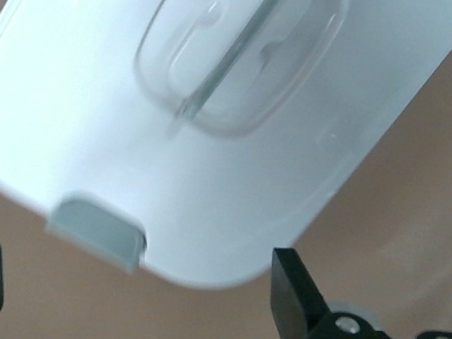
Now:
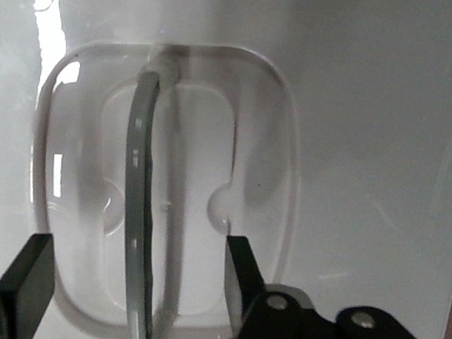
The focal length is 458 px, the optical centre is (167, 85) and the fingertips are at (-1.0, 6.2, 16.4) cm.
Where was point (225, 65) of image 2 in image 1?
out of view
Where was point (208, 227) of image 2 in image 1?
[256, 59]
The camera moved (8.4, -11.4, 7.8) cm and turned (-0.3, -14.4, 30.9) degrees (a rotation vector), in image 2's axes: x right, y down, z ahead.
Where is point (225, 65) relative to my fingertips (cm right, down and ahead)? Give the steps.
Match in image 1: out of view, so can't triangulate
Depth by eye: about 16.2 cm
Right of the camera = (x - centre x) * depth / focal length = (225 - 167) * 16.2 / 458 = 2.1 cm
Down from the camera = (y - centre y) * depth / focal length = (65 - 85) * 16.2 / 458 = -0.7 cm
Offset = (right, down, depth) - fingertips = (2.1, -0.7, 16.2) - (-1.0, 6.2, 16.4) = (3.1, -6.9, -0.2) cm
If I closed now, would that point be between the fingertips? no
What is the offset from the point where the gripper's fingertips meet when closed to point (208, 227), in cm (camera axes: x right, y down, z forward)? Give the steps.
Match in image 1: (256, 59)
Lens distortion: small
With the camera's turn undone = (256, 59) rotated by (0.3, 14.4, -30.9) degrees = (349, -23)
Shift in y = -23 - 227 = -250 px
Pixels from centre = -23 - 85 = -108 px
Depth = (focal length * move down - pixels from centre * move ahead) / shift = (458 * (-11.4) - (-108) * 7.8) / (-250) = (-5221.2 - (-842.4)) / (-250) = -4378.8 / (-250) = 17.5 cm
Right of the camera = (x - centre x) * depth / focal length = (208 - 167) * 17.5 / 458 = 1.6 cm
Down from the camera = (y - centre y) * depth / focal length = (227 - 85) * 17.5 / 458 = 5.4 cm
Offset = (right, down, depth) - fingertips = (1.6, 5.4, 17.5) - (-1.0, 6.2, 16.4) = (2.6, -0.8, 1.1) cm
If I closed now, would that point be between the fingertips? maybe
